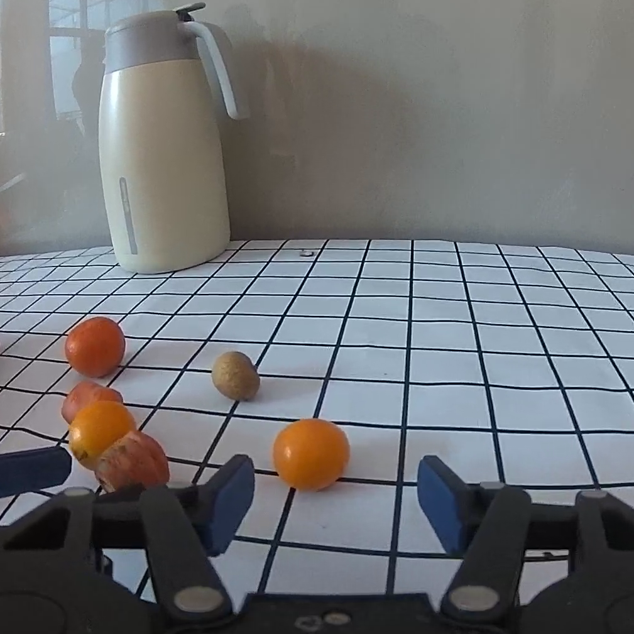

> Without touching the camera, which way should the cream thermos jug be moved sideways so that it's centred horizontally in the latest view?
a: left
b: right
b: right
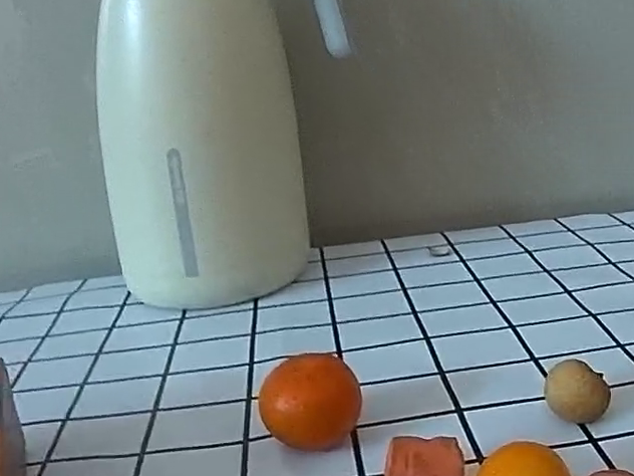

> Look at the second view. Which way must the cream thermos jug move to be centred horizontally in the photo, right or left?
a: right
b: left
a: right
